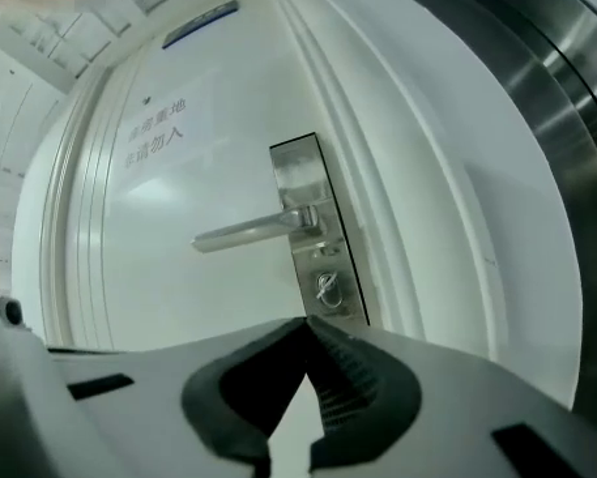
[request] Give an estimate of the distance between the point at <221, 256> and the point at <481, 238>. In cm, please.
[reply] ~30.4cm.
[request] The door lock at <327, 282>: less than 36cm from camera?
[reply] Yes.
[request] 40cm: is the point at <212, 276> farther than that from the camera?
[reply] No.
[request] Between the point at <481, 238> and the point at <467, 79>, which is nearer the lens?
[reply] The point at <481, 238>.
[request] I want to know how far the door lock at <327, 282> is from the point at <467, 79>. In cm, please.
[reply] ~36.4cm.
